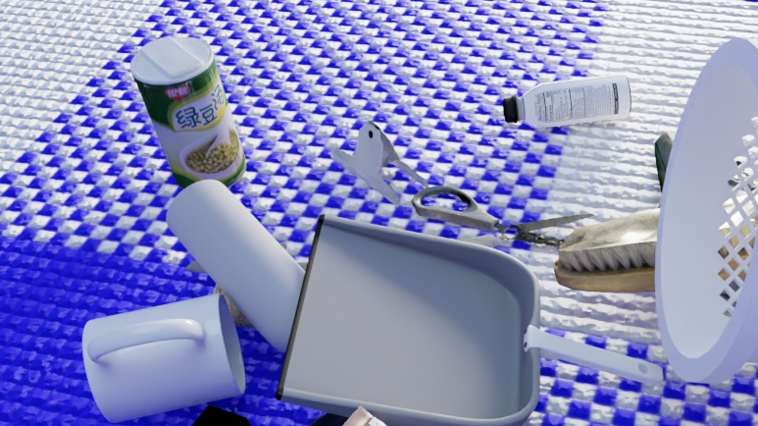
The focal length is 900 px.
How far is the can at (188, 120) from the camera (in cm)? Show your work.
Endpoints: (168, 37), (229, 187)
Actual span ≈ 14.0 cm
Apparent span = √((229 − 168)² + (187 − 37)²) = 162 px
Depth = focal length × actual span / apparent span = 900 × 14.0 / 162 = 77.8 cm
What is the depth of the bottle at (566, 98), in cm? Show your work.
Endpoints: (503, 111), (631, 95)
Actual span ≈ 11.9 cm
Apparent span = √((631 − 503)² + (111 − 95)²) = 129 px
Depth = focal length × actual span / apparent span = 900 × 11.9 / 129 = 83.0 cm
